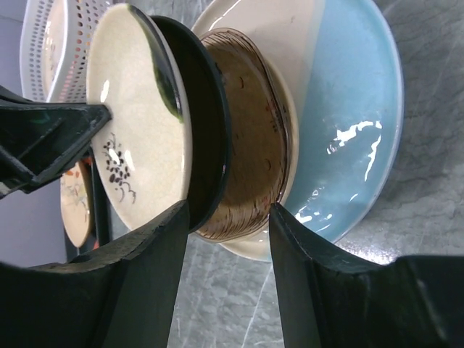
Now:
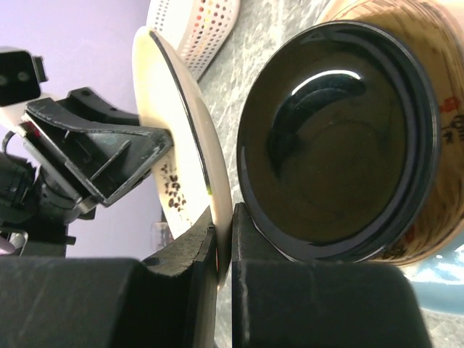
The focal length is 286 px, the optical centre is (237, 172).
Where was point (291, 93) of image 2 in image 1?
hidden
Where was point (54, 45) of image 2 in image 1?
out of view
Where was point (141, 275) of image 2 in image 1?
on the gripper
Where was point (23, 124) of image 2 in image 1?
out of view
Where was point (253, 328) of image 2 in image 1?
on the gripper
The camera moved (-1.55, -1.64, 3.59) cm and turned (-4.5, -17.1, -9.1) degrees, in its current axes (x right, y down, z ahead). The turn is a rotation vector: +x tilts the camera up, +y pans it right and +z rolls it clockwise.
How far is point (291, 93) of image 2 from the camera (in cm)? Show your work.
Same point in image 1: hidden, so can't triangulate
Depth by eye ≈ 20.2 cm
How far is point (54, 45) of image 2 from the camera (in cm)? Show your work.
Same point in image 1: out of view, so can't triangulate
Depth by eye ≈ 66.0 cm
